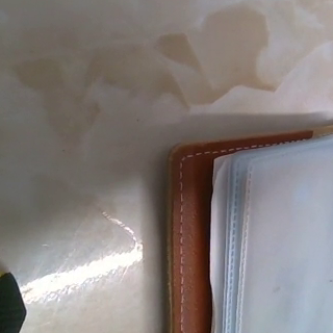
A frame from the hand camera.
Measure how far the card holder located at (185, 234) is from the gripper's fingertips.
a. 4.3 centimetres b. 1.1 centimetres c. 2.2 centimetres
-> c.
